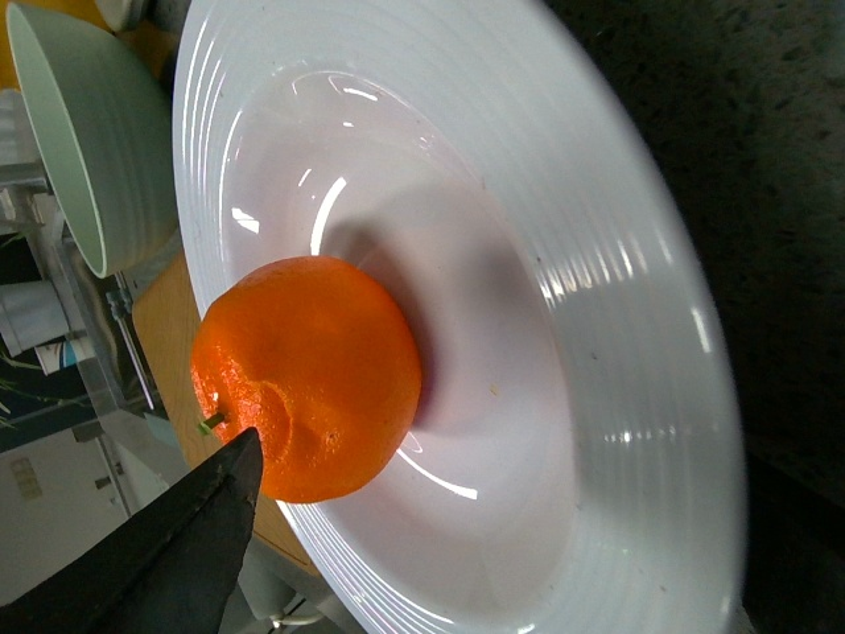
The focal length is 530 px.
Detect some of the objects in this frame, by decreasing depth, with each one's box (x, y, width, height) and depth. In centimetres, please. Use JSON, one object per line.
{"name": "wooden cutting board", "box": [132, 252, 186, 323], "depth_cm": 37.9}
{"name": "light green bowl", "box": [7, 4, 170, 273], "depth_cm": 23.0}
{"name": "orange tangerine", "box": [191, 256, 231, 247], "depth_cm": 13.5}
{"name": "white plate", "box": [174, 0, 571, 634], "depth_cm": 9.9}

